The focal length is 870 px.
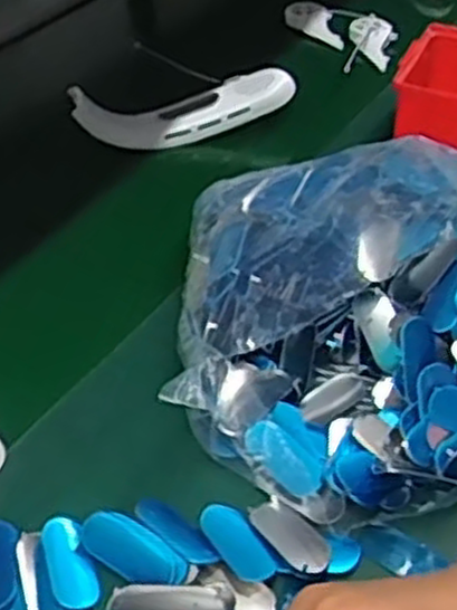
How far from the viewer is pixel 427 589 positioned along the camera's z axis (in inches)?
11.16

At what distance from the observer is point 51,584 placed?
45.3 cm

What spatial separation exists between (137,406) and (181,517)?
82 millimetres

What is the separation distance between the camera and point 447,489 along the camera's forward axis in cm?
47.4

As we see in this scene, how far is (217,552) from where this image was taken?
462 millimetres

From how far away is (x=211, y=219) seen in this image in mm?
621

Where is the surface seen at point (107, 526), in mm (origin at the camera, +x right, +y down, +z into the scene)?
(-66, 121, 473)

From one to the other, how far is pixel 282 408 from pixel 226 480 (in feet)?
0.19

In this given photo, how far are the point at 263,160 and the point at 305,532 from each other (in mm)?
453

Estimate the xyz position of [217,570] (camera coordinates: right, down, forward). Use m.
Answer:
(-0.006, 0.142, 0.456)

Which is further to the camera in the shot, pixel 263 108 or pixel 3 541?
pixel 263 108

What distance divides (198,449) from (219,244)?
0.444 feet

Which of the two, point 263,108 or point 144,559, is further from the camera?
point 263,108

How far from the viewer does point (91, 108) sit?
777mm

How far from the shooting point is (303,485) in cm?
49.0

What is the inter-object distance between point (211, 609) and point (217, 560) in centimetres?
3.0

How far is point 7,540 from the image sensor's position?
0.48 meters

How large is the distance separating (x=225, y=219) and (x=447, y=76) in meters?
0.31

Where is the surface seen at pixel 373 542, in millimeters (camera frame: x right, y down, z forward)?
(81, 132, 471)

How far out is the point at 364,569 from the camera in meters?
0.46
